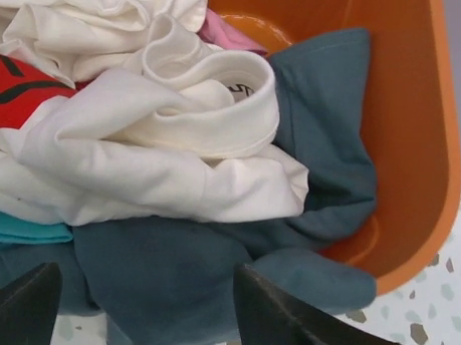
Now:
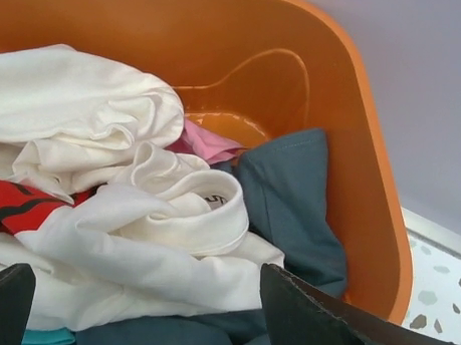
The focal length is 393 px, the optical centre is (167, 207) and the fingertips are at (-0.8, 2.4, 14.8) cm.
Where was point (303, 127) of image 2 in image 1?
[343, 28]
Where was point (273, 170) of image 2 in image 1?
[304, 75]
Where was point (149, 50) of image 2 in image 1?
out of view
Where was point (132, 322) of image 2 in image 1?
[137, 222]
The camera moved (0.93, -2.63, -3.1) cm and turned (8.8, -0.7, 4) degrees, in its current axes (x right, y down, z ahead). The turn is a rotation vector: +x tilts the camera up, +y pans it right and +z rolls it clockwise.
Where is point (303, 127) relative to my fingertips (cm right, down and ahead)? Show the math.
Match in image 1: (343, 28)
Lens distortion: small
Corrected for the turn = (343, 28) rotated by (-8.8, 0.7, -4) degrees = (328, 85)
Parallax in y = 85 - 127 = -42 px
Pixels from centre = 85 - 207 = -122 px
Depth = (focal length * move down - pixels from centre * move ahead) / parallax = (393 * (-2.63) - (-122) * (-3.1)) / (-42) = (-1033.59 - 378.2) / (-42) = -1411.79 / (-42) = 33.6 cm
Right of the camera ~ 11.8 cm
Down from the camera ~ -6.9 cm
Offset = (right, down, depth) - fingertips = (11.8, -6.9, 33.6) - (-0.8, 2.4, 14.8) = (12.6, -9.3, 18.8) cm
Between the fingers? no
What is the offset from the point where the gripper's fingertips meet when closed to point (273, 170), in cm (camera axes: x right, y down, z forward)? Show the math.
Match in image 1: (304, 75)
Lens distortion: small
Corrected for the turn = (304, 75) rotated by (-8.8, 0.7, -4) degrees = (297, 130)
Parallax in y = 130 - 170 = -40 px
Pixels from centre = 130 - 207 = -77 px
Depth = (focal length * move down - pixels from centre * move ahead) / parallax = (393 * (-2.63) - (-77) * (-3.1)) / (-40) = (-1033.59 - 238.7) / (-40) = -1272.29 / (-40) = 31.8 cm
Right of the camera = (x - centre x) * depth / focal length = (273 - 167) * 31.8 / 393 = 8.6 cm
Down from the camera = (y - centre y) * depth / focal length = (170 - 207) * 31.8 / 393 = -3.0 cm
Offset = (right, down, depth) - fingertips = (8.6, -3.0, 31.8) - (-0.8, 2.4, 14.8) = (9.4, -5.4, 17.0) cm
Between the fingers? no
